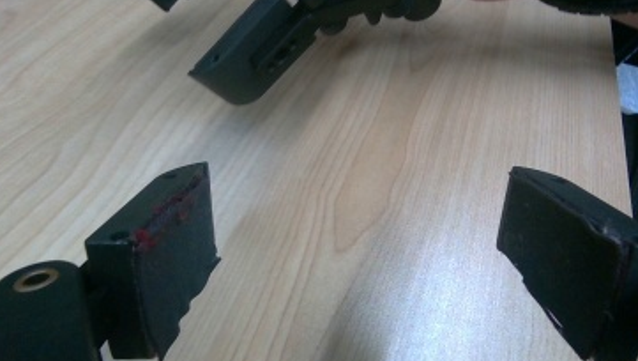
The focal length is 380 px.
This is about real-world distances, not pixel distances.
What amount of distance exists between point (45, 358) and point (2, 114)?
17.9 centimetres

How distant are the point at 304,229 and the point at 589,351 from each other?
0.11 m

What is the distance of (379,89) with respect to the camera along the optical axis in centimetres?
21.7

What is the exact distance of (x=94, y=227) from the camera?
0.15 metres

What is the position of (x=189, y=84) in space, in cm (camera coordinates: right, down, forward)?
(-6.8, -5.1, 20.2)

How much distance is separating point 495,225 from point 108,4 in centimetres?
25.3

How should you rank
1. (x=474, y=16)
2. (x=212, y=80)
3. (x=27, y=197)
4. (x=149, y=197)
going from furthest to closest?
(x=474, y=16) → (x=27, y=197) → (x=212, y=80) → (x=149, y=197)

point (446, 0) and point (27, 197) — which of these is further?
point (446, 0)

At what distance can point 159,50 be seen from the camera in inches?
8.45

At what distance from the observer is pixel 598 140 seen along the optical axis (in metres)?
0.21

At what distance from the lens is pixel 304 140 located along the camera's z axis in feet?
0.62

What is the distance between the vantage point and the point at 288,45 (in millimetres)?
133

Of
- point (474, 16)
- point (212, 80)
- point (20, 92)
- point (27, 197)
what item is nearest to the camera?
point (212, 80)

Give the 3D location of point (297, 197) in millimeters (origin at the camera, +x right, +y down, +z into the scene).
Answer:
(-9, 7, 170)

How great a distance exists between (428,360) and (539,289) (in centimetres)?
6.6

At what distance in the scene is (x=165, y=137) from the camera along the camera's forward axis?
0.18m

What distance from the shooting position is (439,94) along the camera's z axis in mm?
220

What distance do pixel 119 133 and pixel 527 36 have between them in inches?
10.48

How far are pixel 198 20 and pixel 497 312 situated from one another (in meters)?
0.22

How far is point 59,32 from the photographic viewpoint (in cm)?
21.4

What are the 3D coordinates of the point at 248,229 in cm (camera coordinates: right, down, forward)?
(-2.9, 2.0, 15.9)

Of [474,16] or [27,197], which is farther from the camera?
[474,16]

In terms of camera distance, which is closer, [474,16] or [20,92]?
[20,92]
